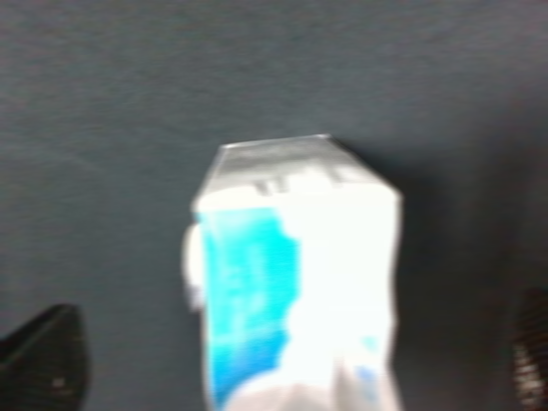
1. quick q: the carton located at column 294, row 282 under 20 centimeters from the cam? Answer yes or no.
yes
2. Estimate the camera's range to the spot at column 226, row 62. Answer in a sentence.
In this image, the depth of the spot at column 226, row 62 is roughly 20.1 centimeters.
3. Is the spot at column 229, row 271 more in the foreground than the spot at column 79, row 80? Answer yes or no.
yes
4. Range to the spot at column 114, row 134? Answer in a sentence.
The camera is separated from the spot at column 114, row 134 by 20.2 centimeters.
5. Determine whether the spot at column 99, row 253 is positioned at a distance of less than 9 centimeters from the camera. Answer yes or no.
no
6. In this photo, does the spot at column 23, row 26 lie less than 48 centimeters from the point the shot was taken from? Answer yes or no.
yes
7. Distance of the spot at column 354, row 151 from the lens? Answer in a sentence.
The depth of the spot at column 354, row 151 is 21.2 centimeters.
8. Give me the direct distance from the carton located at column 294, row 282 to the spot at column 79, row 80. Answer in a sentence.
Between the carton located at column 294, row 282 and the spot at column 79, row 80, the distance is 13.6 centimeters.
